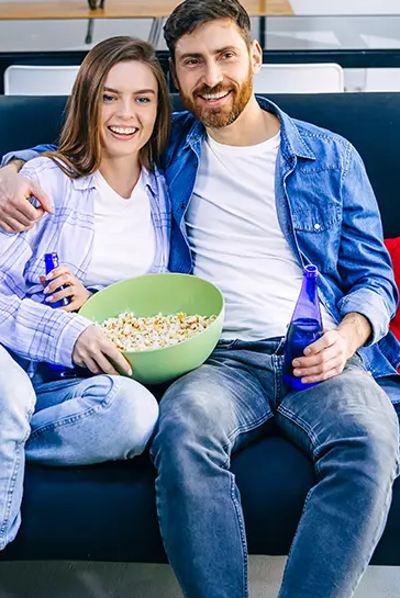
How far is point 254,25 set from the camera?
3.83 metres

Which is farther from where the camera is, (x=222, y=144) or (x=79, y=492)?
(x=222, y=144)

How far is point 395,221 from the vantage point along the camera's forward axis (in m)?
2.46

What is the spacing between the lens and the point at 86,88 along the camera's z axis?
85.6 inches

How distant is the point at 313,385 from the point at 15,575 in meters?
0.76

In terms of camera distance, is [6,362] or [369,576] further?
[369,576]

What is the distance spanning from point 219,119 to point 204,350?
0.48 metres

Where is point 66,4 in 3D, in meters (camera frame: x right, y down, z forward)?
(-0.63, -1.39, 5.37)

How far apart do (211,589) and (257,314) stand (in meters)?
0.60

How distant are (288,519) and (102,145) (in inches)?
31.9

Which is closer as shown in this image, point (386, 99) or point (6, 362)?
point (6, 362)

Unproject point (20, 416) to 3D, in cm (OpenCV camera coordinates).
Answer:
(-30, 19, 187)

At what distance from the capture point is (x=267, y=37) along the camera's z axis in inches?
139

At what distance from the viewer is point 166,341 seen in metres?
2.04

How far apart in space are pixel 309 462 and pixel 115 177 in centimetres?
69

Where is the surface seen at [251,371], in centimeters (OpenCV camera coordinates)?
(9, 13, 209)

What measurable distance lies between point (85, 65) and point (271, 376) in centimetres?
70

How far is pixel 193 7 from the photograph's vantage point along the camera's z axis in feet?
7.21

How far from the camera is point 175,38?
7.32 feet

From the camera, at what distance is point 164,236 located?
2.24 metres

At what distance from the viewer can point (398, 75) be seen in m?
5.04
